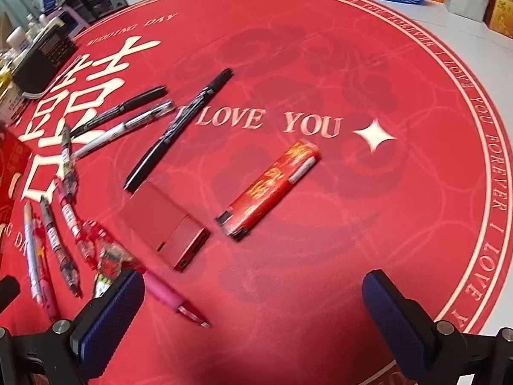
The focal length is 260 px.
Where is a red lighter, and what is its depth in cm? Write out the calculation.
Pixel: (269, 189)
Edges: (224, 232), (315, 146)
Apparent span = √((315 − 224)² + (232 − 146)²) = 125 px
True span ≈ 7.9 cm
Depth = focal length × true span / apparent span = 260 × 7.9 / 125 = 16.4 cm
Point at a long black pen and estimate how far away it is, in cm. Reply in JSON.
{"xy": [148, 162], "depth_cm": 20.1}
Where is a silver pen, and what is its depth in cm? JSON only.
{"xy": [146, 118], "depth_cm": 22.4}
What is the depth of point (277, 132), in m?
0.188
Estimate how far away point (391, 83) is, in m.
0.183
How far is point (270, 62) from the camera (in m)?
0.225
